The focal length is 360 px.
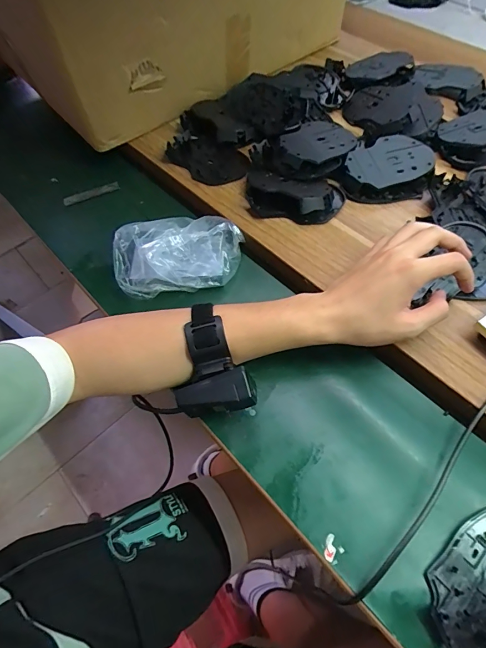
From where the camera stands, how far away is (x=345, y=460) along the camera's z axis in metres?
0.325

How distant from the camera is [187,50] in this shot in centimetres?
47.4

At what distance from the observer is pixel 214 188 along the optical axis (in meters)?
0.450

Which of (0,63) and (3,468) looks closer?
(0,63)

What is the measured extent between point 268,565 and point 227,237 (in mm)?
759

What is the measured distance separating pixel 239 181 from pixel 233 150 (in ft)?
0.204

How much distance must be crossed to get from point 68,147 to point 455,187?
0.532 metres

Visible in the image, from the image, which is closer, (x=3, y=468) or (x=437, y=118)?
(x=437, y=118)

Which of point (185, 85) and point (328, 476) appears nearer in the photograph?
point (328, 476)

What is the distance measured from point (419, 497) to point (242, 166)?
1.400ft

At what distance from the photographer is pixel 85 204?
0.494 m

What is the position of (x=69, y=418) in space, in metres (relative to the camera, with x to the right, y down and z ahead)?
(-0.519, 0.282, 1.072)

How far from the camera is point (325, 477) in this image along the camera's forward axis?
1.041 ft

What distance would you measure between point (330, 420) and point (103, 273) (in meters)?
0.320

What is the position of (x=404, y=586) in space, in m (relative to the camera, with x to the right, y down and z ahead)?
(0.125, 0.203, 0.278)

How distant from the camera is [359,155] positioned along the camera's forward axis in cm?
46.3

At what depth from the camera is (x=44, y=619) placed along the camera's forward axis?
1.191ft

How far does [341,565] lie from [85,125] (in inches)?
26.86

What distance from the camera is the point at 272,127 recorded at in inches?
19.28

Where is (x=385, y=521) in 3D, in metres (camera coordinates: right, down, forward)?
(0.120, 0.167, 0.302)

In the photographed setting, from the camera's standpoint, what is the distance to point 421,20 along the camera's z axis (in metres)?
0.802

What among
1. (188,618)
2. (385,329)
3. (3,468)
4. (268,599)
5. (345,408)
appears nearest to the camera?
(385,329)

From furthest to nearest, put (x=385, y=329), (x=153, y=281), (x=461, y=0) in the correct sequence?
(x=461, y=0) > (x=153, y=281) > (x=385, y=329)
